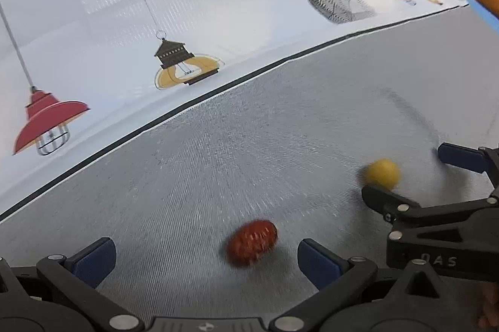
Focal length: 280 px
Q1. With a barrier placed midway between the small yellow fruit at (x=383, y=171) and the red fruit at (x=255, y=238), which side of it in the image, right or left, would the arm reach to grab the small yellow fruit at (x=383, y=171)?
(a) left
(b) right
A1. b

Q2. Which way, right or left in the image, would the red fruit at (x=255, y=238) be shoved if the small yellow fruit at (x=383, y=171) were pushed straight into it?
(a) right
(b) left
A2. b

